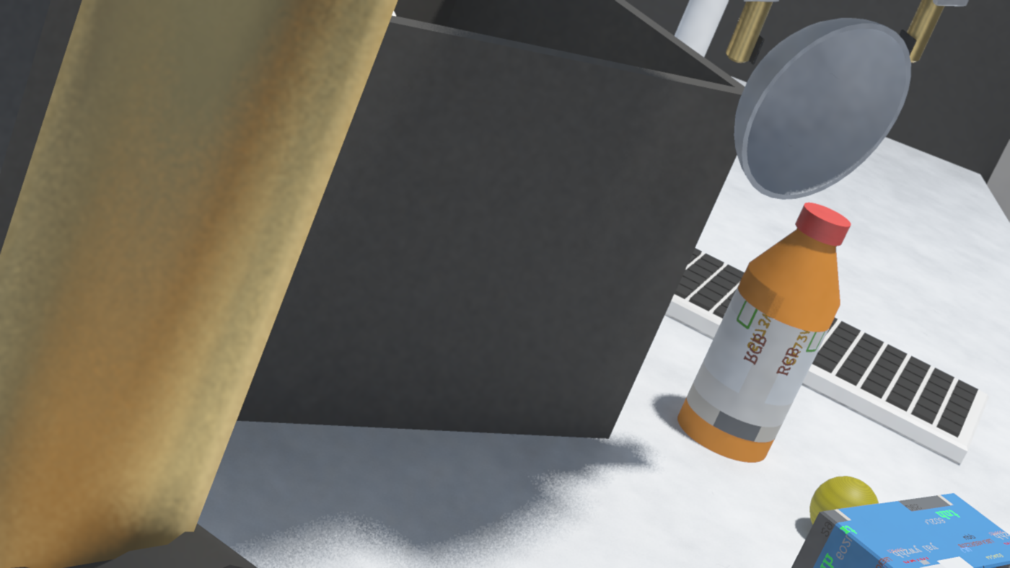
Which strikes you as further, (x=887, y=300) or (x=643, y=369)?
(x=887, y=300)

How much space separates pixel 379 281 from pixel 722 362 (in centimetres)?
26.4

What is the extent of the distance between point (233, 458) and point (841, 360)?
552 millimetres

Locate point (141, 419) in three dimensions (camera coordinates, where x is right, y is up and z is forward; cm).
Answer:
(-10.0, -3.7, 50.0)

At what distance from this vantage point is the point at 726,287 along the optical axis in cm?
133.1

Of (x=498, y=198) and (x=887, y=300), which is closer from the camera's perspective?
(x=498, y=198)

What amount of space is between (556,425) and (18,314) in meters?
0.566

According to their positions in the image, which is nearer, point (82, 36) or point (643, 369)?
point (82, 36)

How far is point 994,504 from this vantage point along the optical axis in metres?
1.193

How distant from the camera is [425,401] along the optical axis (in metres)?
0.974

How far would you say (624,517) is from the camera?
3.210 feet

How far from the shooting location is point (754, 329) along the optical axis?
1.074 metres

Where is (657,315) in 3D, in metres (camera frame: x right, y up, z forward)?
(0.086, -0.018, 1.029)

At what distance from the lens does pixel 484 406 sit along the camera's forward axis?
99.8 cm

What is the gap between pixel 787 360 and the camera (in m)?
1.077

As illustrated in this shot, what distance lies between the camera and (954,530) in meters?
0.638

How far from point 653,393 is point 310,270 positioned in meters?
0.327
